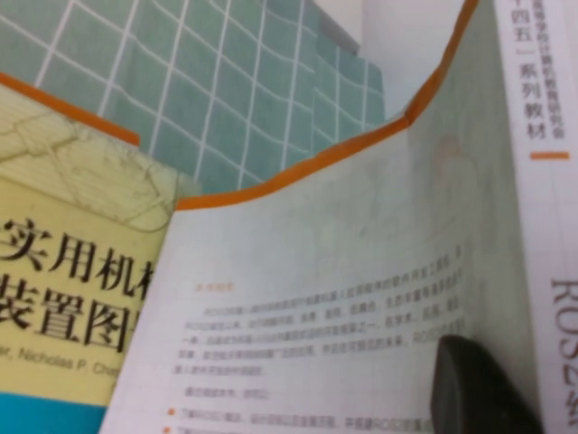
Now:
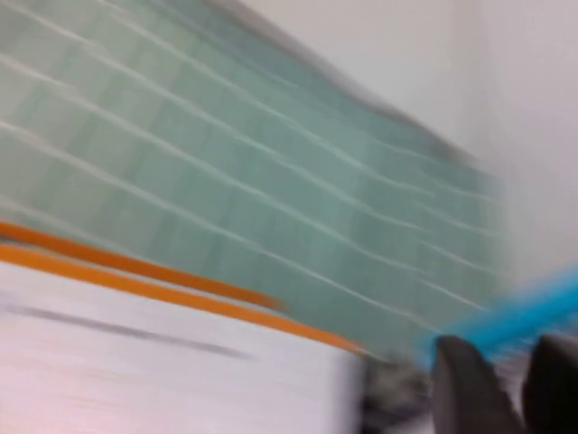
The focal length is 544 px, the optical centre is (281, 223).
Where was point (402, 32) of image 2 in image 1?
out of view
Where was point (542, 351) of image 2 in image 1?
on the gripper
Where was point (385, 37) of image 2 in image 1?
out of view
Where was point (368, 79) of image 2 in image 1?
out of view
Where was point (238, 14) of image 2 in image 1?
out of view
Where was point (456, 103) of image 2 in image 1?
out of view
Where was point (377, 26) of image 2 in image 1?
out of view
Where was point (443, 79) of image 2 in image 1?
out of view
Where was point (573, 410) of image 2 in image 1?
on the gripper
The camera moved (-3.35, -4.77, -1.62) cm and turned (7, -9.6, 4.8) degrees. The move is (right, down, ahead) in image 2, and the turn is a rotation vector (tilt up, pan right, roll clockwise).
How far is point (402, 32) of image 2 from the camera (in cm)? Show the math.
In image 1: out of view, so can't triangulate
Depth by eye ≈ 57.9 cm
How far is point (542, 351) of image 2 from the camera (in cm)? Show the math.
In image 1: it moves with the camera, so can't triangulate
Depth by eye ≈ 11.2 cm
